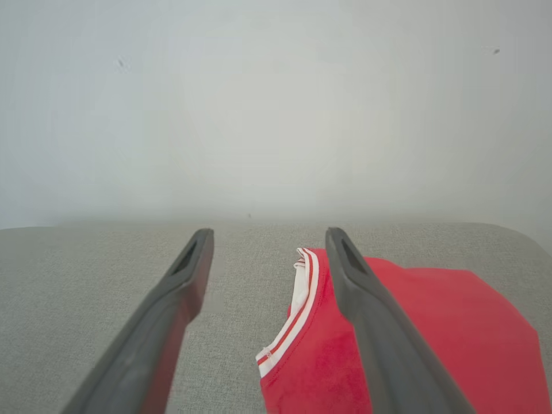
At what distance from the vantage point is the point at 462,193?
1.571 feet

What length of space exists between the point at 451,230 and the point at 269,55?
14.62 inches

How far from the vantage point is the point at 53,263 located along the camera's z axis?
1.421 ft

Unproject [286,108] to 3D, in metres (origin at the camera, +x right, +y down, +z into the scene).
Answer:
(0.016, -0.157, 0.450)

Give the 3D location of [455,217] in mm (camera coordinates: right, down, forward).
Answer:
(327, 19, 511)

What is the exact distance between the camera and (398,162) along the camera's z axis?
1.534ft

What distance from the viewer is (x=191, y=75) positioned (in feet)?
1.47

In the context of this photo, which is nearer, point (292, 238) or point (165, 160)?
point (292, 238)

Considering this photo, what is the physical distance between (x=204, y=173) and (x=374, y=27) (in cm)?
37.8

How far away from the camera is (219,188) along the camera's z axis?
1.905ft

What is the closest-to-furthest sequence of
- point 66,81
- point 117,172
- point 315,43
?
point 315,43 → point 66,81 → point 117,172

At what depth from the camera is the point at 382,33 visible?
36.3 cm

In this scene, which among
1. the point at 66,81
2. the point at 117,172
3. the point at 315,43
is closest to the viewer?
the point at 315,43

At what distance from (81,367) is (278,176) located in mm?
392

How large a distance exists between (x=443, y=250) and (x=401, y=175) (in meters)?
0.15

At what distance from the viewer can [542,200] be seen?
45.8cm

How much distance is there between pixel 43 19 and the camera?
0.44 metres

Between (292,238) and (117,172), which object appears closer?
(292,238)

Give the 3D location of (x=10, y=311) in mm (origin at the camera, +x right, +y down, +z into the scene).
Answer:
(-357, 140, 367)

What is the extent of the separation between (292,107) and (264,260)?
24.3 cm

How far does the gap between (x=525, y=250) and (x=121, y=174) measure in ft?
2.38

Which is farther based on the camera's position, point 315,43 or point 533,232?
point 533,232

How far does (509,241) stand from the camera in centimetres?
39.3
